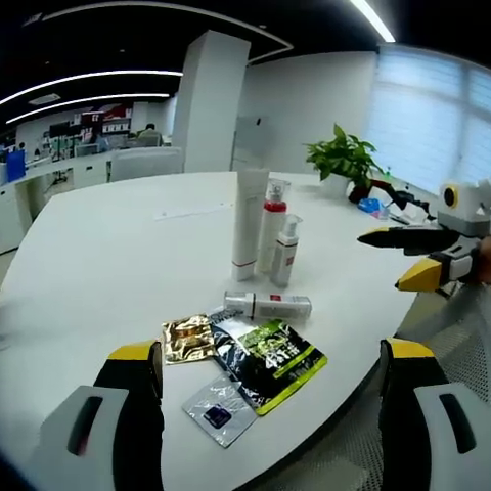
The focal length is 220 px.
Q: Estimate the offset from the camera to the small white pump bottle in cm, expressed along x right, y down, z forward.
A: 3.3, 0.3, 33.1
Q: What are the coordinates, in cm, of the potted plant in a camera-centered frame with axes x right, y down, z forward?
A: 38.5, -43.2, 89.8
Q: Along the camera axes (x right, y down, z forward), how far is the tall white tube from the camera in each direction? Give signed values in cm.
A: -2.2, -3.8, 32.1
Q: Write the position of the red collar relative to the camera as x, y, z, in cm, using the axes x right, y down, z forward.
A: 1.7, -7.1, 34.3
